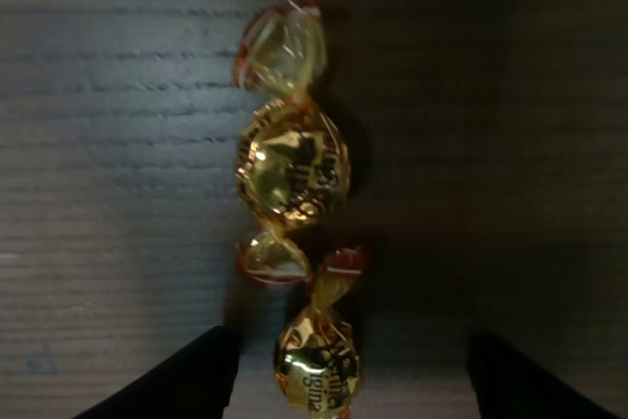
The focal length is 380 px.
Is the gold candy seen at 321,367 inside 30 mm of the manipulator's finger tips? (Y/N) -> Y
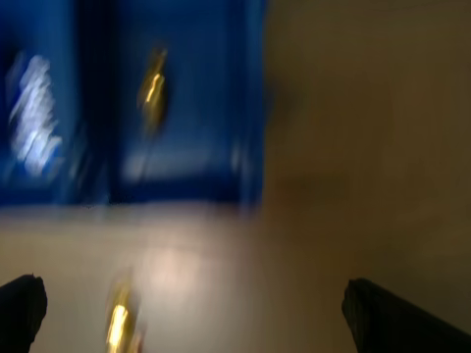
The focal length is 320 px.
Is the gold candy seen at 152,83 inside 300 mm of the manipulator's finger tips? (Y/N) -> Y
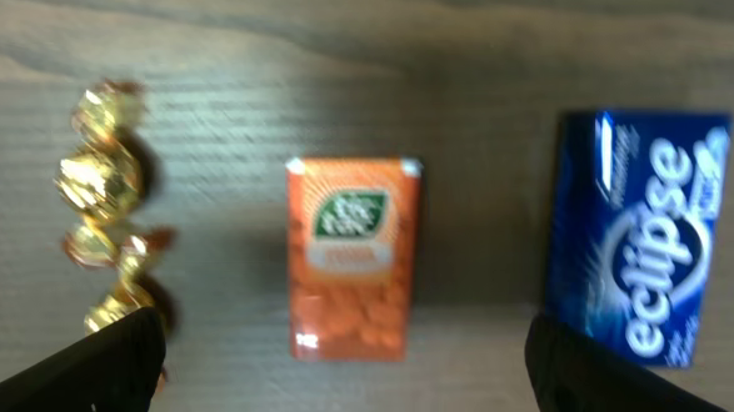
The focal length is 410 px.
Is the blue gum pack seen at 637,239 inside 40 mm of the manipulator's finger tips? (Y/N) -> N
